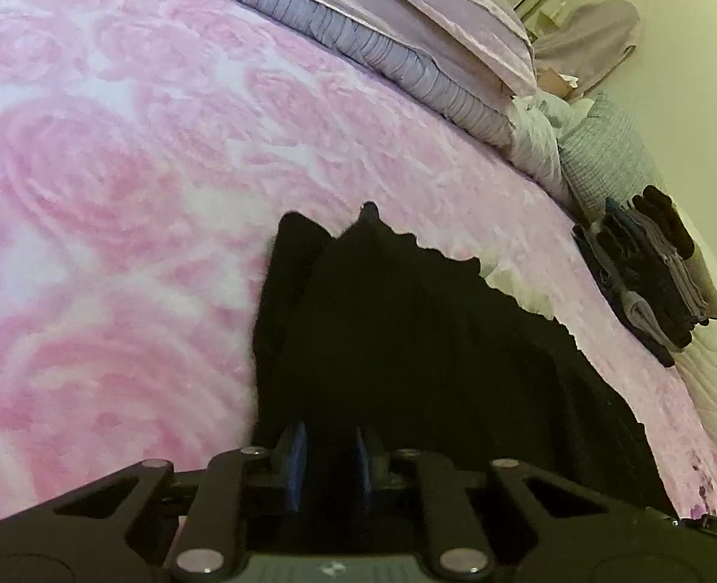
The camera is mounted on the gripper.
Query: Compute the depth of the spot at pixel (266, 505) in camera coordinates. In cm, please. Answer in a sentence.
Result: I'd estimate 9 cm.
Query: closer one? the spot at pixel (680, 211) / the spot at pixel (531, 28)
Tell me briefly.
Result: Going with the spot at pixel (680, 211).
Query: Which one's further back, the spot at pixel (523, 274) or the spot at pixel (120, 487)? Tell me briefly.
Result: The spot at pixel (523, 274), by depth.
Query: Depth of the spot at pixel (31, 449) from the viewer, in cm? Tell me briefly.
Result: 11 cm from the camera.
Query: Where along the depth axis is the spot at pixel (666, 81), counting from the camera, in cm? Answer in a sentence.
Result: I'd estimate 136 cm.
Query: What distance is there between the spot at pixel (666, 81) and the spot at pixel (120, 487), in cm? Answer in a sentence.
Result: I get 203 cm.
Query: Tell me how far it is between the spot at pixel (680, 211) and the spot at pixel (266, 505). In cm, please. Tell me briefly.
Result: ~153 cm
